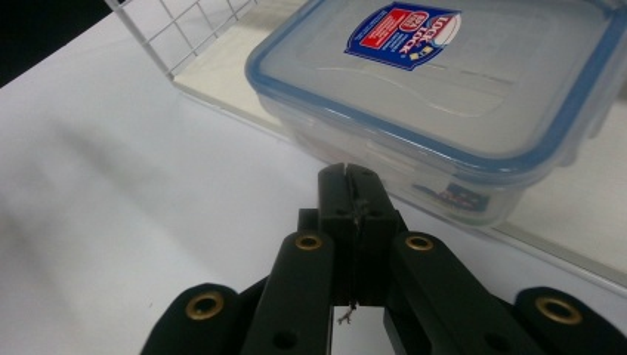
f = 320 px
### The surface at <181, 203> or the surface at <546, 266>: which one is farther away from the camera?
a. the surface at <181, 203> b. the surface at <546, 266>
a

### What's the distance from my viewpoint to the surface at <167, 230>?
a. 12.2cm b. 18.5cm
b

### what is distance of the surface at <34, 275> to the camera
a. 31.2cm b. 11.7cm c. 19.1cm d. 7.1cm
c

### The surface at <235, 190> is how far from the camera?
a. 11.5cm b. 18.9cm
b

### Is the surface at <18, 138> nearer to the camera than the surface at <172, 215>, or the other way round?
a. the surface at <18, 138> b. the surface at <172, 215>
b

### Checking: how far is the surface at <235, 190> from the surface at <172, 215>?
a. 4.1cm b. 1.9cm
a

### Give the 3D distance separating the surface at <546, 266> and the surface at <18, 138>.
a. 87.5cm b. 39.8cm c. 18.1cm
b

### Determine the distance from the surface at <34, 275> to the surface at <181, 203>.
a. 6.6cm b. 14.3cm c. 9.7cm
c

